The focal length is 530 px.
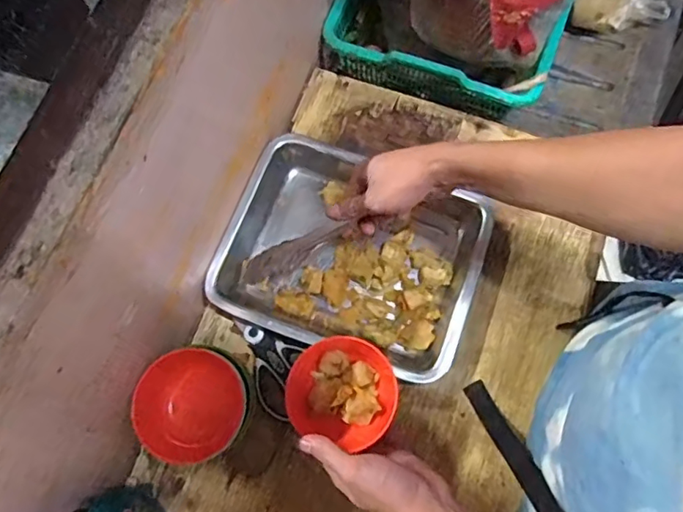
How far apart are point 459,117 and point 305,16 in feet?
0.804

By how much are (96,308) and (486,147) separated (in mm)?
357

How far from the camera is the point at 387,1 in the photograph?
0.744m

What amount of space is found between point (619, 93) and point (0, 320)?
84.7 centimetres

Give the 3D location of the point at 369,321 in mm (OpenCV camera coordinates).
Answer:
(34, 78, 637)

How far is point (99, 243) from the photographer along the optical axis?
39.4cm

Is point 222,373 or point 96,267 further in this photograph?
point 222,373

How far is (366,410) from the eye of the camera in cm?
54.0

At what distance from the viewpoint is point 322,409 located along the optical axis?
0.551m

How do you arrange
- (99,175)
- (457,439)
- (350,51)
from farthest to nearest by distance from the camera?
1. (350,51)
2. (457,439)
3. (99,175)

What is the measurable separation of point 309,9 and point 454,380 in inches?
19.92

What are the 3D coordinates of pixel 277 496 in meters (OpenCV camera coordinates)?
(-0.072, 0.269, 0.600)

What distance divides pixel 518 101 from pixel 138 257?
518mm

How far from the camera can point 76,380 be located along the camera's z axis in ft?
1.398

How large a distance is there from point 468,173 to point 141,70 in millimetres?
288

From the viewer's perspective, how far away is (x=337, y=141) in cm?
73.4

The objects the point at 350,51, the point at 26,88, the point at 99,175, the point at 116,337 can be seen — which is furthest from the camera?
the point at 350,51

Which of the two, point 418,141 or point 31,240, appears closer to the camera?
point 31,240

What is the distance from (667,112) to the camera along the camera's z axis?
1500 mm

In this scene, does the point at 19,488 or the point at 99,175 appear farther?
the point at 19,488

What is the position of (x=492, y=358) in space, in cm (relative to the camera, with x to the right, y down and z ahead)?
(18.1, 12.3, 64.4)

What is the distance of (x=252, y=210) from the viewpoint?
68.3 centimetres

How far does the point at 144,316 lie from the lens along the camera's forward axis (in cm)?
51.6
